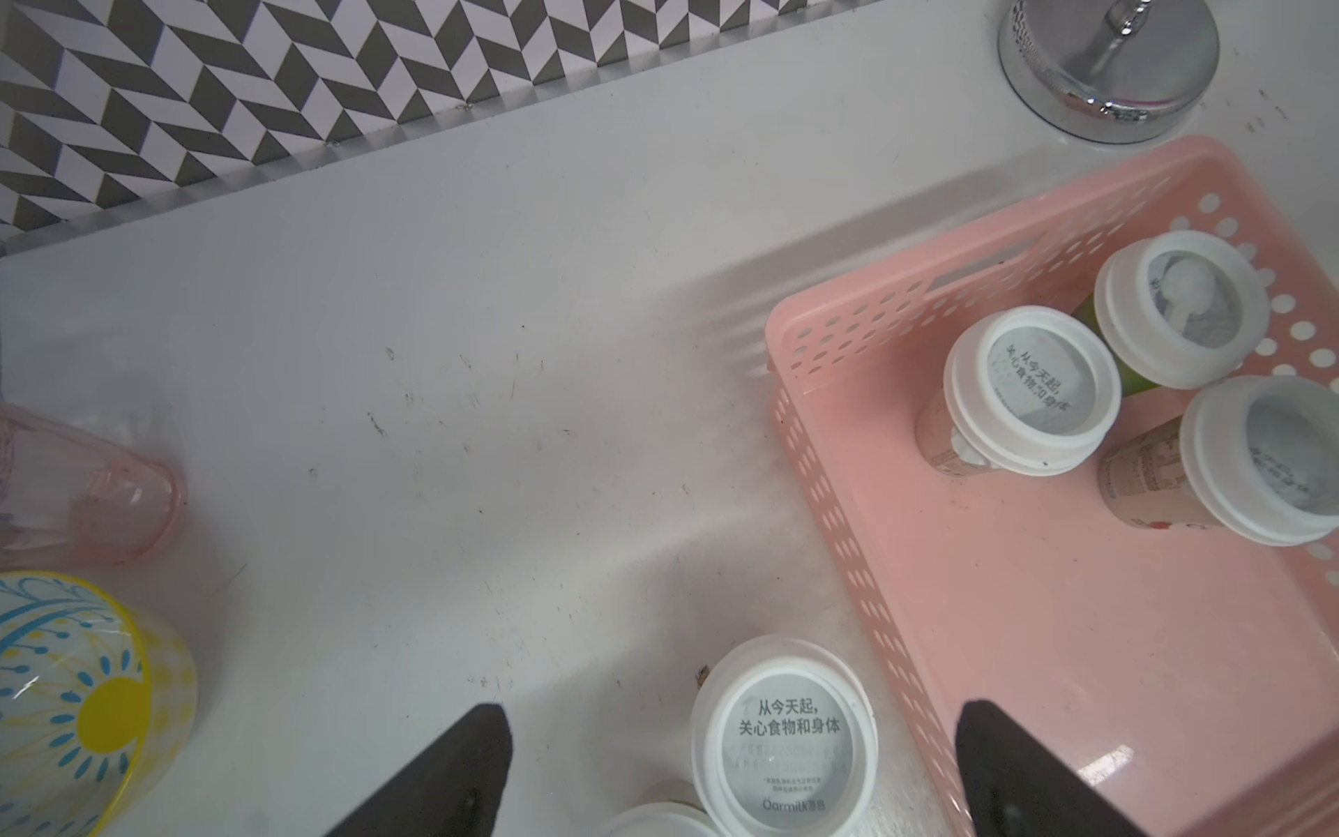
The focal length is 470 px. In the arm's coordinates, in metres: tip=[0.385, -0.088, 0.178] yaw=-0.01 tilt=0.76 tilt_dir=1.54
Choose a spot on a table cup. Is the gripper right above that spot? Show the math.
Table cup: at (787, 739)
Going straight down, the gripper lands at: (693, 635)
Gap right in the image ≈ 0.034 m
Gap up in the image ≈ -0.029 m
Image right, in the arm's axes = (cos(yaw), sin(yaw)) = (cos(-0.01), sin(-0.01)) = (1.000, -0.010)
Image up, in the arm's axes = (-sin(yaw), cos(yaw)) = (0.010, 1.000)
Move = gap right · image right + gap up · image up = 0.034 · (1.000, -0.010) + (-0.029) · (0.010, 1.000) = (0.034, -0.029) m
New position = tip + move = (0.385, -0.088) + (0.034, -0.029) = (0.419, -0.117) m
Distance to move = √(0.034² + (-0.029)²) = 0.045 m
Lined up (within 0.02 m)? 0.045 ≥ 0.02, so no
